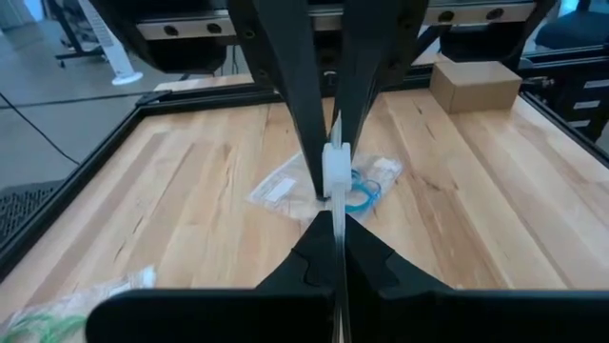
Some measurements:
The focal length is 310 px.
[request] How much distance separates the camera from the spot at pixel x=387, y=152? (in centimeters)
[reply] 45.2
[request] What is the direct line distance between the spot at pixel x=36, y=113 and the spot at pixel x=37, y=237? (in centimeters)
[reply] 317.7
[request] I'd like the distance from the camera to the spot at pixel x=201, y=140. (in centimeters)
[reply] 54.4
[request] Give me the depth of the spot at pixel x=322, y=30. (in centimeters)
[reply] 13.2
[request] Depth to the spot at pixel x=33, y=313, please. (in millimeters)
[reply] 303
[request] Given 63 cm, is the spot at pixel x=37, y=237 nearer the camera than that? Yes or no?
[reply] yes
